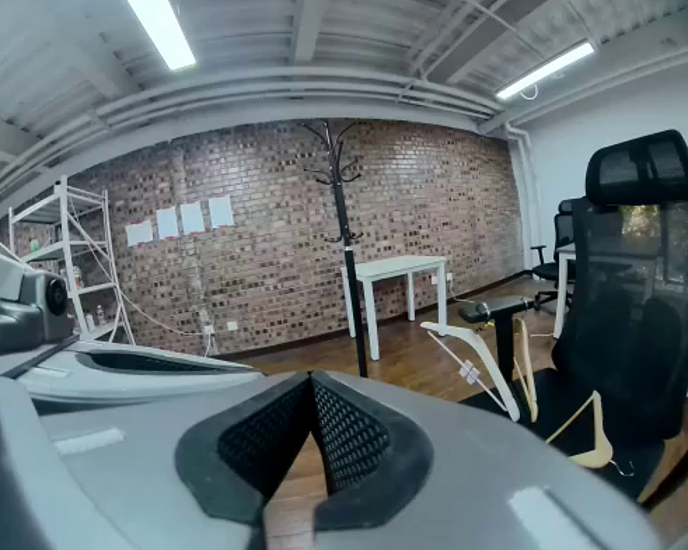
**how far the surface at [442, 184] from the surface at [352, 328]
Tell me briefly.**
Roughly 2.06m.

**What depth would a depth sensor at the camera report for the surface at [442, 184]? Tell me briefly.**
About 2.47m from the camera.

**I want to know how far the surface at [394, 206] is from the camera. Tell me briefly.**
It's about 2.27m away.

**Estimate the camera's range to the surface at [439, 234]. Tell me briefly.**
It's 2.51m away.

